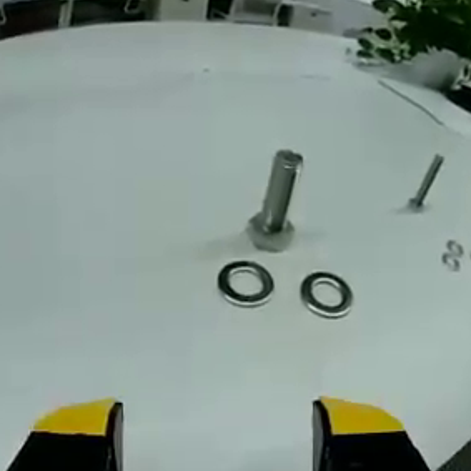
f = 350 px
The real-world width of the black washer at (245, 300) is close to 36 millimetres.
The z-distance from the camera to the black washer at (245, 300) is 214 millimetres.
